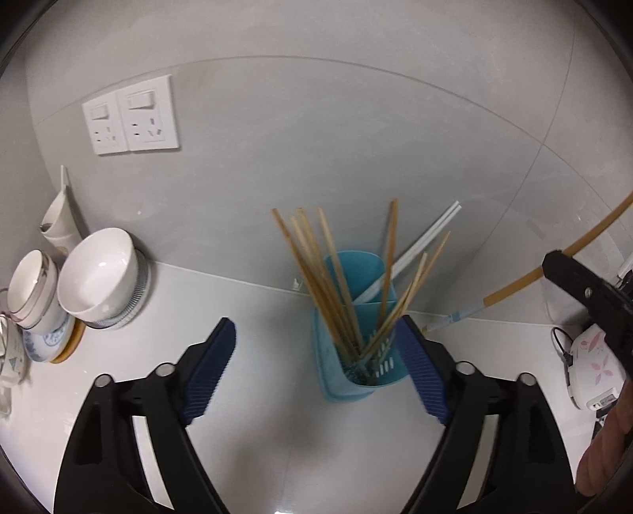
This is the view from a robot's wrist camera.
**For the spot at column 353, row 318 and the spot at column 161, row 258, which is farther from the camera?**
the spot at column 161, row 258

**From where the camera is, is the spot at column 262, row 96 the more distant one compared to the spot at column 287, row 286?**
no

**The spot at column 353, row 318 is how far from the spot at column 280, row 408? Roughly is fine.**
~179 mm

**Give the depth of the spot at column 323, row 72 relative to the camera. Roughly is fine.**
~159 mm

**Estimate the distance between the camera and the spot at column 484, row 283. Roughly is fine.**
~337 mm

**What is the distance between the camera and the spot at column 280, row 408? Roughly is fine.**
~313 mm

